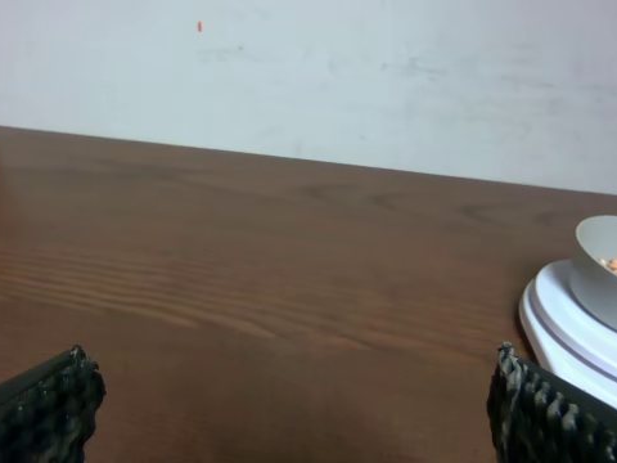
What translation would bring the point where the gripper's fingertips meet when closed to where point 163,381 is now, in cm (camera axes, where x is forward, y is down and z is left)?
(18.3, 6.7, 9.5)

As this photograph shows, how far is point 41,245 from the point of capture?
0.392 metres

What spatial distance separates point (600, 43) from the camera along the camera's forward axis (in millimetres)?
519

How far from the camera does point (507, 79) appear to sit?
546mm

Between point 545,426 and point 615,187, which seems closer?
point 545,426

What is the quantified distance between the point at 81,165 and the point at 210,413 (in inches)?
16.61

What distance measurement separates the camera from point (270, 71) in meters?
0.563

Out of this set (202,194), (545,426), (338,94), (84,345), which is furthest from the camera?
(338,94)

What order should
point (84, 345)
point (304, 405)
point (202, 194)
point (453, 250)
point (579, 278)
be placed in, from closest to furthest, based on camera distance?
point (304, 405), point (84, 345), point (579, 278), point (453, 250), point (202, 194)

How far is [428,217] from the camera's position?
50.3 cm

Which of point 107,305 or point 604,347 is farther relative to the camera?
point 107,305

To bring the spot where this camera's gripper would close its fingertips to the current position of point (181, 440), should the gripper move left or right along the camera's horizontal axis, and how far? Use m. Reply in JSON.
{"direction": "left", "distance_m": 0.072}

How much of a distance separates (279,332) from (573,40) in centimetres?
51.0

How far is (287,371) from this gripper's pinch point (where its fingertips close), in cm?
21.1

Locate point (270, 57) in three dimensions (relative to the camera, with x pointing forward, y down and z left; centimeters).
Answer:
(55.4, -23.2, 5.1)

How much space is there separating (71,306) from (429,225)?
0.373 m

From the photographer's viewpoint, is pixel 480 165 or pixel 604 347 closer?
pixel 604 347

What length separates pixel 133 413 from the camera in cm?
25.7

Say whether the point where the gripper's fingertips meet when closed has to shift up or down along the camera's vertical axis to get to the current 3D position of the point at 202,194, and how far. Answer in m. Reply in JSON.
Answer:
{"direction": "up", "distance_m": 0.078}

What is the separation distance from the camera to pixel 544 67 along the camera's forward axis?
0.537 metres

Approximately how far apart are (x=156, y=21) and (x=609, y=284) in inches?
22.58

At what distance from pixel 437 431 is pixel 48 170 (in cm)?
52.9

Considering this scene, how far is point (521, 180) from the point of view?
0.617 m

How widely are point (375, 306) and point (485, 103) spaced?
36.0 centimetres

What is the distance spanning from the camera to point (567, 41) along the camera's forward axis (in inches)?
20.47

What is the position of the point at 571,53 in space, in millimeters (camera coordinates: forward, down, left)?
(526, -223, -329)

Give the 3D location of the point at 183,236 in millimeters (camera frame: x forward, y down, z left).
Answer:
(426, 5, 129)
